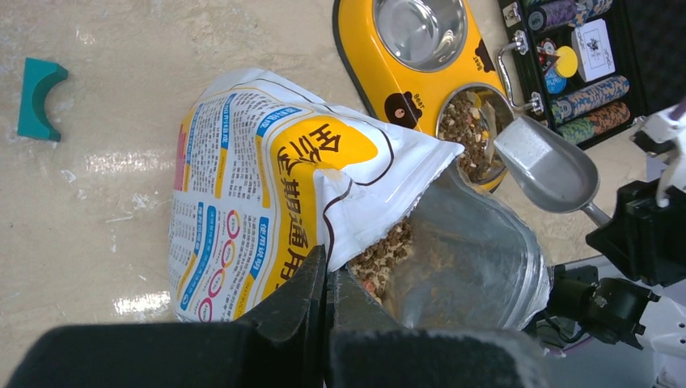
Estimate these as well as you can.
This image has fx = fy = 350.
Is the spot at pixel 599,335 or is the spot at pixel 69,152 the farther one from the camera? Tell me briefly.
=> The spot at pixel 599,335 is further away.
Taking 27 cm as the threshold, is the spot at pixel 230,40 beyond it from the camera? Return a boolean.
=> true
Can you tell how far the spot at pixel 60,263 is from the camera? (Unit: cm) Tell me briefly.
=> The camera is 36.1 cm from the spot at pixel 60,263.
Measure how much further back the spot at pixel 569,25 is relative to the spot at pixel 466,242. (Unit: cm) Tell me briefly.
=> The spot at pixel 569,25 sits 28.6 cm further back.
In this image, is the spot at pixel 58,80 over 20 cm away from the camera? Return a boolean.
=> true
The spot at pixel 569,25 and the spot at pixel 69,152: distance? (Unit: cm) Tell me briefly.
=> Roughly 71.7 cm.
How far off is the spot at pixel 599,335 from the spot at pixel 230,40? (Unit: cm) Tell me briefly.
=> Somewhere around 63.1 cm.
